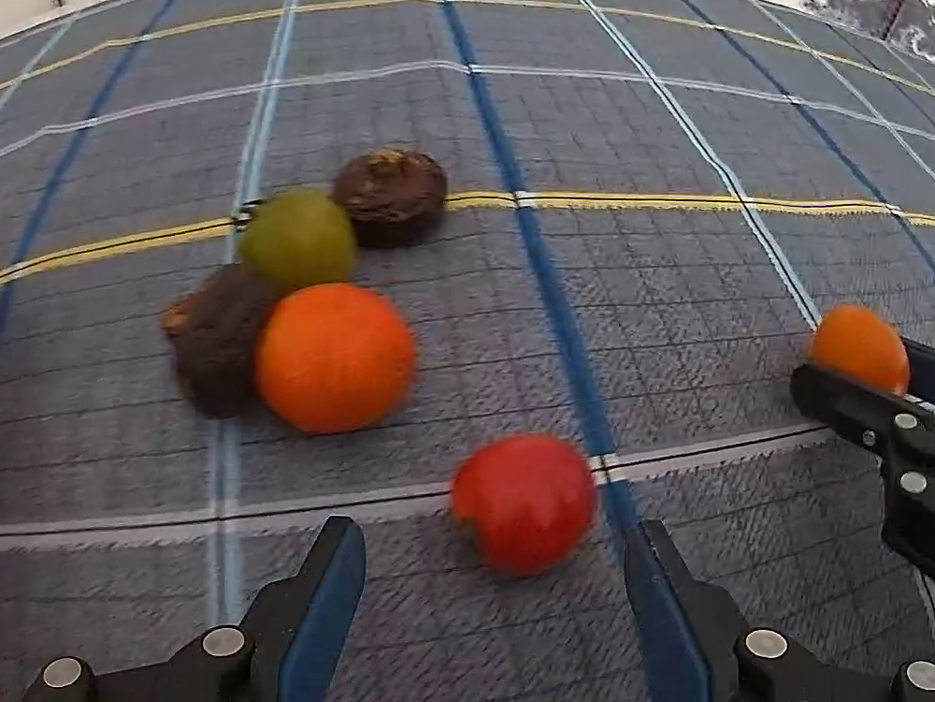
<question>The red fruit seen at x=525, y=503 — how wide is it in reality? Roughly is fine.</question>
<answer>approximately 3 cm</answer>
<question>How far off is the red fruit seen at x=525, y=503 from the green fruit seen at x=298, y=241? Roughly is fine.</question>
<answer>approximately 9 cm</answer>
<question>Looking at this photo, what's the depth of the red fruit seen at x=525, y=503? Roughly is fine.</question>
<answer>approximately 12 cm</answer>
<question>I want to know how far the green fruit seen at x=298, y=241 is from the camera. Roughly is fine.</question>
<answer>approximately 15 cm</answer>
